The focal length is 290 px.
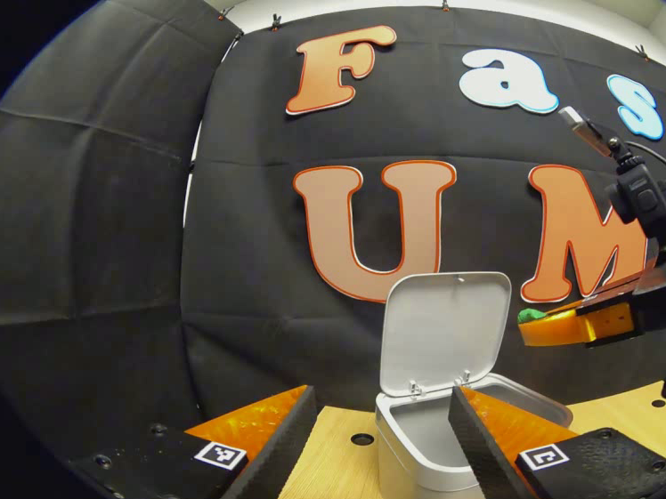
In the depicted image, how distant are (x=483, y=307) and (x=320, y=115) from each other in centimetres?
59.2

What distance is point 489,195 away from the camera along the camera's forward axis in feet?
1.618

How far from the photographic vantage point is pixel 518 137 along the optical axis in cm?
46.9

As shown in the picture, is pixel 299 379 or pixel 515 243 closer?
pixel 515 243

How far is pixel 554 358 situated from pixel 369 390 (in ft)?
1.580

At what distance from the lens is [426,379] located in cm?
37.9

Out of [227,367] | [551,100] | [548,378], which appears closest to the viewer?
[551,100]

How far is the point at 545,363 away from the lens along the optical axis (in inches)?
19.16

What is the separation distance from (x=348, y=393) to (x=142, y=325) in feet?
1.845

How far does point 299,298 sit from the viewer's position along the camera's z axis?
658 mm

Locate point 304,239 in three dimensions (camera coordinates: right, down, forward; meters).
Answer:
(-0.065, -0.025, 0.653)

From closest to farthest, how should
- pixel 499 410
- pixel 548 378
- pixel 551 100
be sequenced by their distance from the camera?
pixel 499 410, pixel 551 100, pixel 548 378

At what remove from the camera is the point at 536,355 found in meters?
0.491

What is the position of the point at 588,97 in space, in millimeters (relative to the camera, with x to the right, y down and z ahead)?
(608, -451, 389)

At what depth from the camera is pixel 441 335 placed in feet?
1.215

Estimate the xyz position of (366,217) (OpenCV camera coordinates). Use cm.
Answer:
(6.9, -7.6, 58.7)

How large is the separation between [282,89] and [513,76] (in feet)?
1.967

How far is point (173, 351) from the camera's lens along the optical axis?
61.6cm

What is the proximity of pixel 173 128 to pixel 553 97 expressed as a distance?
0.955 m

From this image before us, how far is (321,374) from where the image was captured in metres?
0.673

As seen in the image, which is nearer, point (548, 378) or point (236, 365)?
point (548, 378)

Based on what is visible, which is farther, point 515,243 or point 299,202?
point 299,202

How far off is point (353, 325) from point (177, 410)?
0.569m
